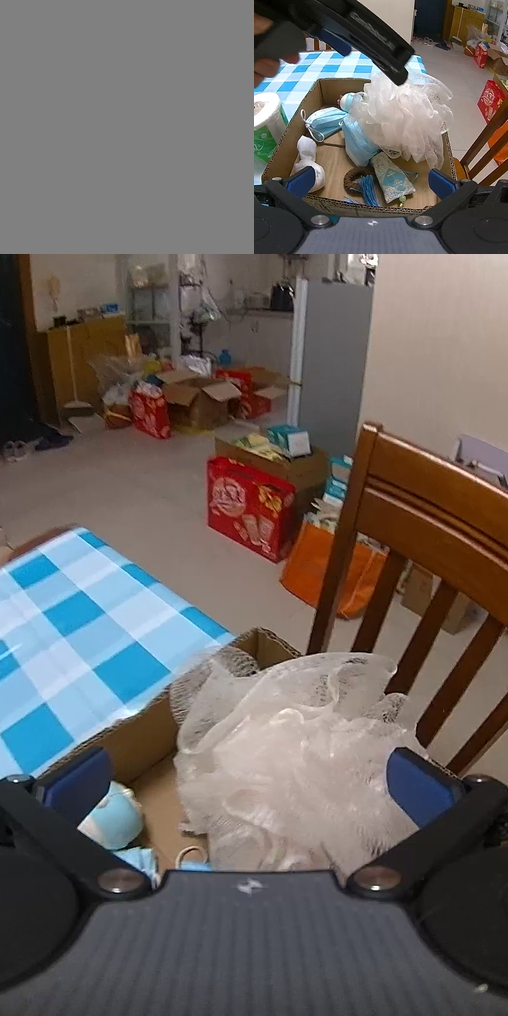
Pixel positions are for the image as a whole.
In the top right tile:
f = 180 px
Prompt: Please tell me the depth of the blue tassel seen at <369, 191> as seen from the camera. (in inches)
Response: 9.4 inches.

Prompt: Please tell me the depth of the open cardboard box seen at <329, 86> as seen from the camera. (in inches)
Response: 14.0 inches.

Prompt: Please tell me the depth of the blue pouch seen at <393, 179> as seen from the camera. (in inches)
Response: 9.6 inches.

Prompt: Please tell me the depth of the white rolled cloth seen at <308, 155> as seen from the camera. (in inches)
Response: 10.4 inches.

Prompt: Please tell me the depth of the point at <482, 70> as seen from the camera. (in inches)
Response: 94.9 inches.

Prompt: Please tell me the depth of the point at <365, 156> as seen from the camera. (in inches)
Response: 10.1 inches.

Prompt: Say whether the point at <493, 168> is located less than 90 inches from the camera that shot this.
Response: Yes.

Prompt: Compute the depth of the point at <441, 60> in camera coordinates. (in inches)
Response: 97.6 inches.

